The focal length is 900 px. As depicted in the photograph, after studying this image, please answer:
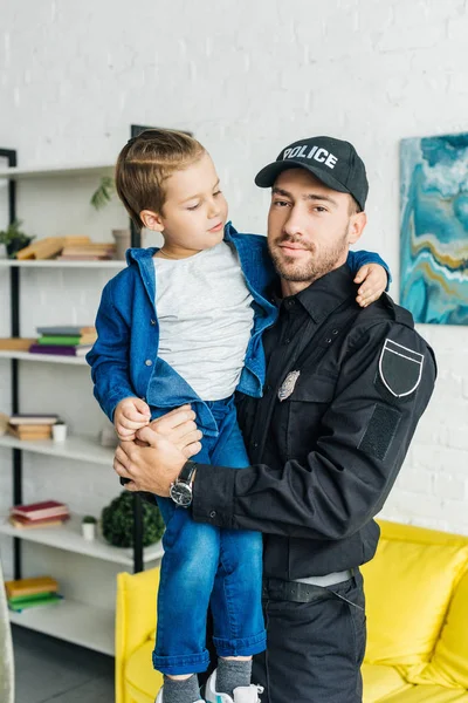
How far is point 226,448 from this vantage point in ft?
6.05

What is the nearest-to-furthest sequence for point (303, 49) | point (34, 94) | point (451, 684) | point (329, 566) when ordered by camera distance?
1. point (329, 566)
2. point (451, 684)
3. point (303, 49)
4. point (34, 94)

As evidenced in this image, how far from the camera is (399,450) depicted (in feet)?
5.53

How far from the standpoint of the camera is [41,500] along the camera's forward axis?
4.89 m

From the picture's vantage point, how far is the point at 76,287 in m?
4.55

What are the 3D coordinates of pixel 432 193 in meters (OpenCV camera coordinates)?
(0.74, -0.59, 3.34)

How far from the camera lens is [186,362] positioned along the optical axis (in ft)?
6.24

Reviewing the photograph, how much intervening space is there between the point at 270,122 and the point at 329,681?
2541 mm

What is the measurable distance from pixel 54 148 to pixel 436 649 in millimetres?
3065

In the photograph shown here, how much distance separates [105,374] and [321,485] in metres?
0.56

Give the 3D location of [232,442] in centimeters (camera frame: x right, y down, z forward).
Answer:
(0, 19, 186)

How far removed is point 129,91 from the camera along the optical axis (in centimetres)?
429

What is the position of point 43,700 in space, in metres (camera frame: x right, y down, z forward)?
(-0.83, 1.51, 3.90)

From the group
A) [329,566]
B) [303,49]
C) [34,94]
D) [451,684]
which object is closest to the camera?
[329,566]

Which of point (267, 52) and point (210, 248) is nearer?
point (210, 248)

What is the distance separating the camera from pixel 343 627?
185cm

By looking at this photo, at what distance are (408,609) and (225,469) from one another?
1.65 meters

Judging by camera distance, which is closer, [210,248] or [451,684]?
[210,248]

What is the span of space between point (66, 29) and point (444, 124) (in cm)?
217

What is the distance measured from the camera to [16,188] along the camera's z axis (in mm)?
4828

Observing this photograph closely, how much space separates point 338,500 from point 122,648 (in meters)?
1.95

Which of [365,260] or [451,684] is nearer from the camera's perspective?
[365,260]

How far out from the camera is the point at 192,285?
1939 mm
